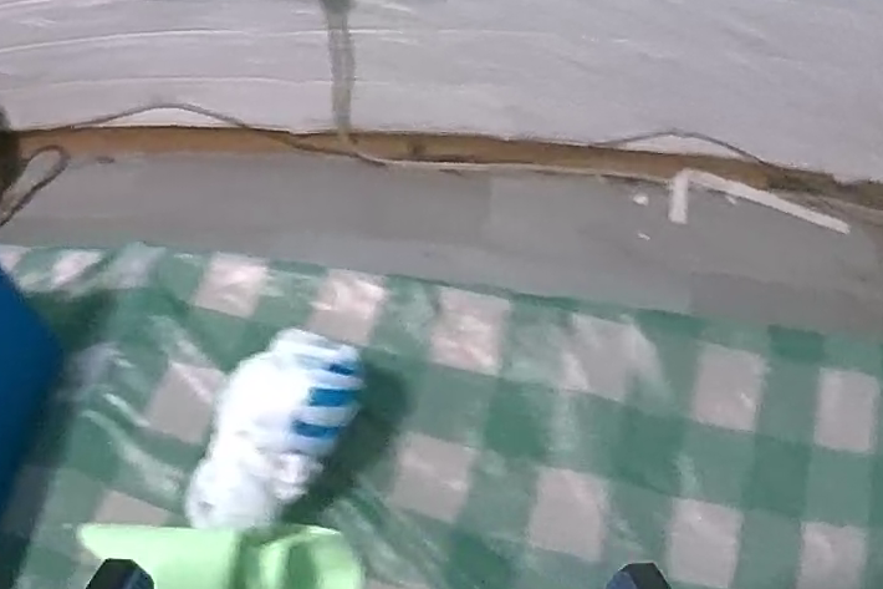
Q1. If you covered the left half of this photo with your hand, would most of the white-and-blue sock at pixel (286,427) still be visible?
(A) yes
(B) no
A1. B

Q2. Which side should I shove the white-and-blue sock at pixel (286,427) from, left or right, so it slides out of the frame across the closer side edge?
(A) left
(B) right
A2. B

